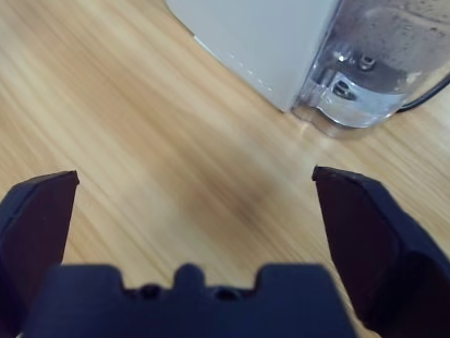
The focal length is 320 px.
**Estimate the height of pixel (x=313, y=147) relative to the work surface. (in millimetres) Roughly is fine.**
About 0 mm

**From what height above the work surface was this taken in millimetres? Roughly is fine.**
About 278 mm

